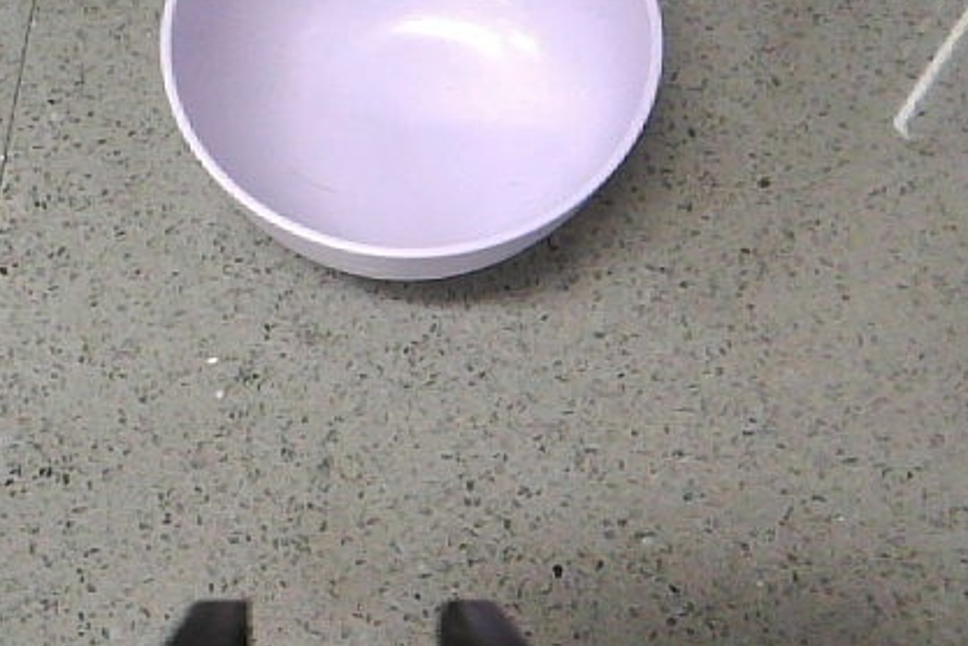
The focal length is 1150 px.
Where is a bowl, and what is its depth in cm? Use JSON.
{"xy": [412, 63], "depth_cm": 36.1}
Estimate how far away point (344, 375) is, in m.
0.34
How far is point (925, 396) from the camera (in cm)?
33.3
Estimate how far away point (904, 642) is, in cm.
31.0
